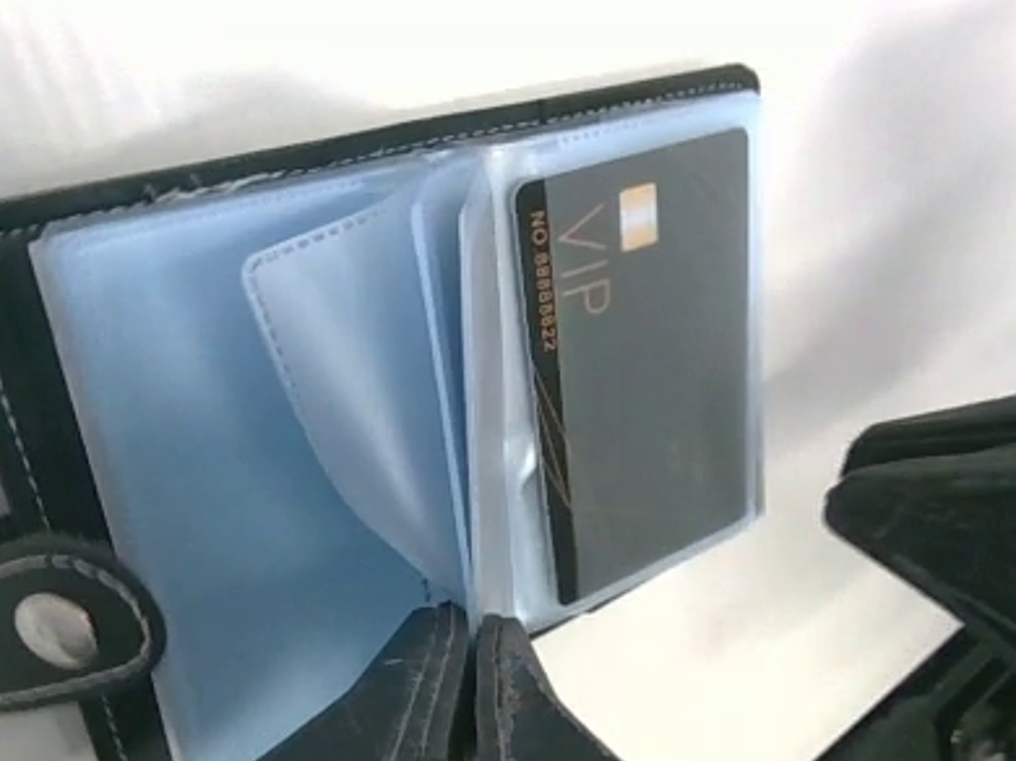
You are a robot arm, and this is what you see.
[request] How far off is the dark credit card at (647, 376) from whoever took this picture? Measure in centimetres. Answer in a sentence.
[reply] The photo places the dark credit card at (647, 376) at a depth of 18.4 centimetres.
[request] How long is the dark credit card at (647, 376) from one end to the other? Measure in centimetres. Answer in a sentence.
[reply] Along its longest axis, the dark credit card at (647, 376) measures 7.6 centimetres.
